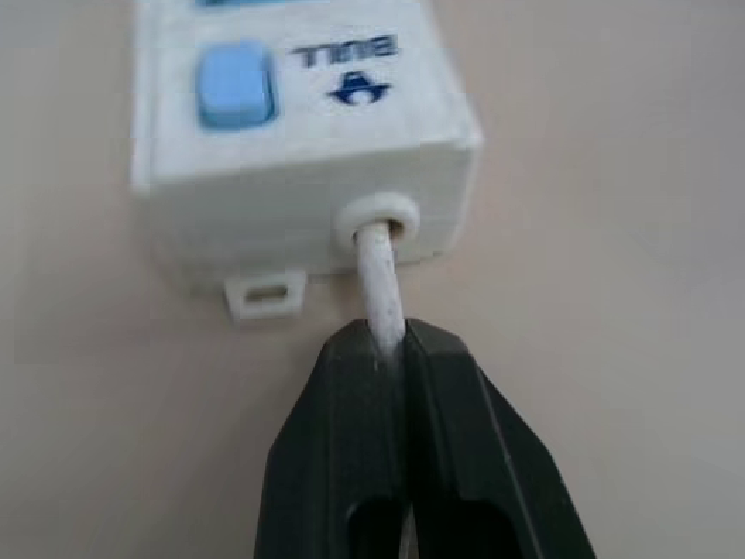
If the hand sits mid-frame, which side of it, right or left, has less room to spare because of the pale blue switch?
Left.

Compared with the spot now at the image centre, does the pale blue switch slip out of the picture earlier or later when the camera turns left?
Later.

